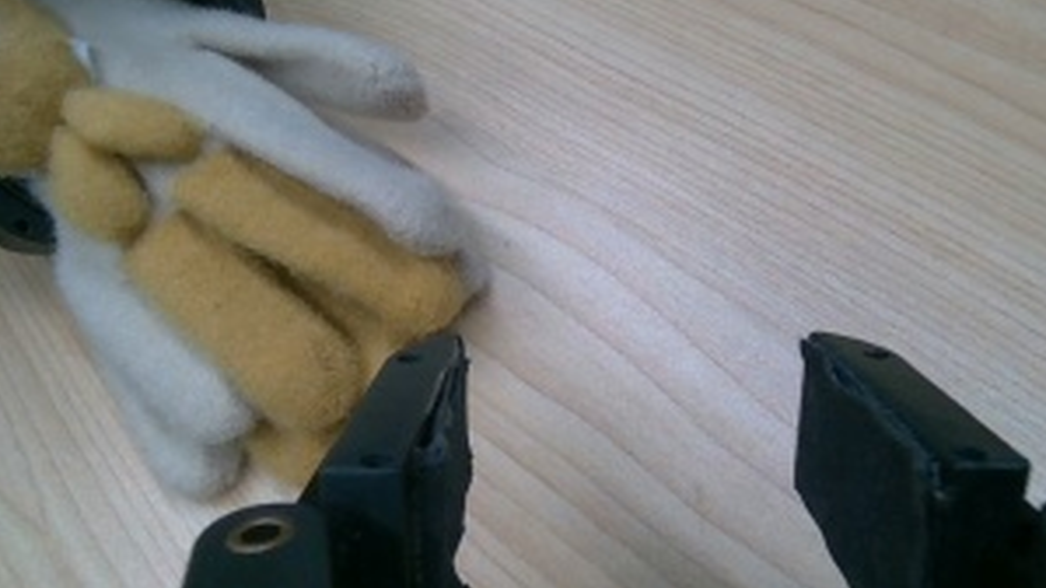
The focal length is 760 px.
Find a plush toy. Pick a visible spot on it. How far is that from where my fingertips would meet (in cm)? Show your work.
Where the fingertips would meet: pixel (629, 383), depth ≈ 11.2 cm
Plush toy: pixel (264, 246), depth ≈ 16.1 cm
Ahead = object depth - fingertip depth = 16.1 - 11.2 = 4.9 cm
Right of the fingertips ≈ -7.3 cm
Down from the fingertips ≈ -2.6 cm
Total distance = √(ahead² + right² + down²) = √(4.9² + (-7.3)² + (-2.6)²) = 9.2 cm
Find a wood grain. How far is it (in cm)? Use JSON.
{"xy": [921, 138], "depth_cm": 18.3}
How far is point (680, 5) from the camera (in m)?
0.218
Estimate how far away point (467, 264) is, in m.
0.178
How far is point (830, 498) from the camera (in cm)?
9.3
